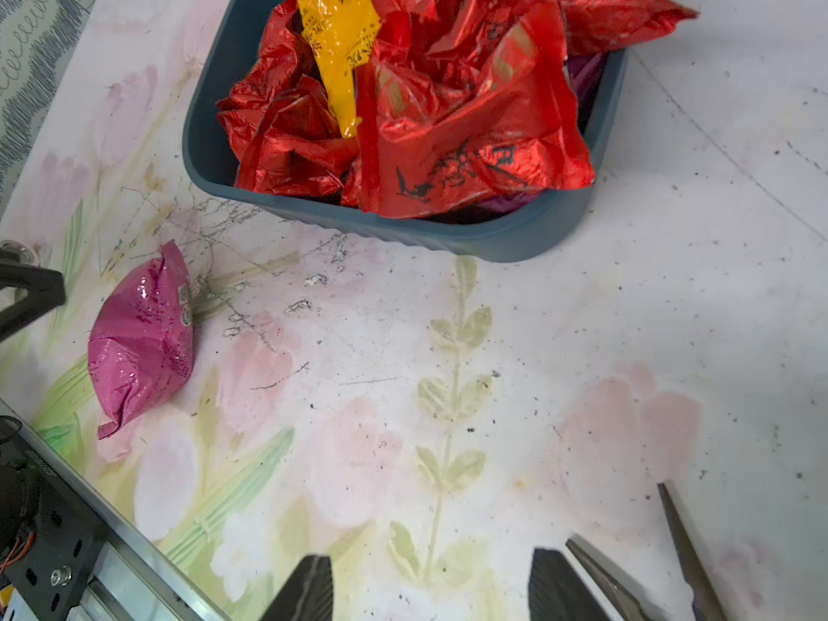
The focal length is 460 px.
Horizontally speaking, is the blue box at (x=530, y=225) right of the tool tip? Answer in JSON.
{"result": true}
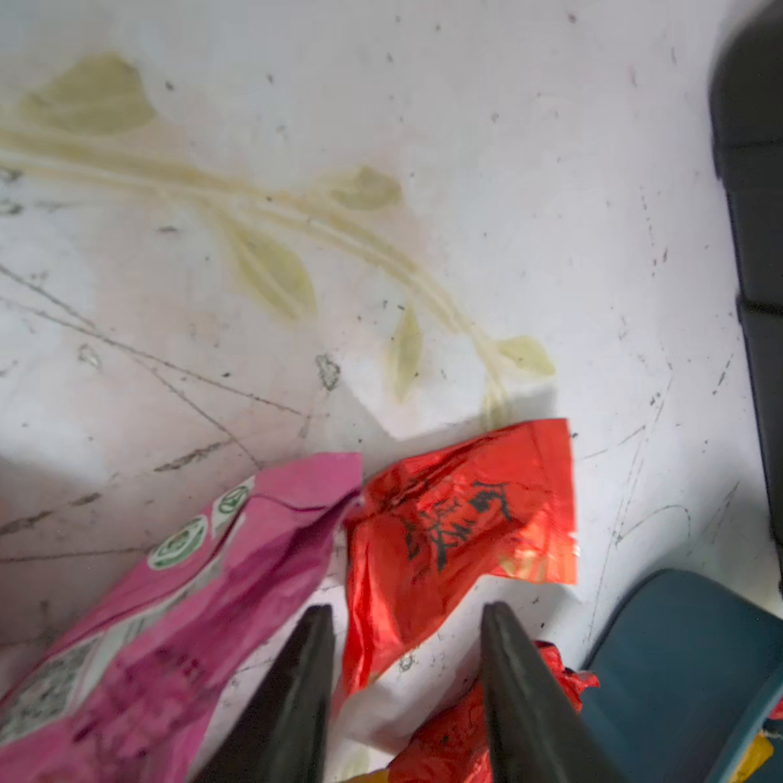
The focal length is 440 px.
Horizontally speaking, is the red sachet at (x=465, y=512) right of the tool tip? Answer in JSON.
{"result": true}
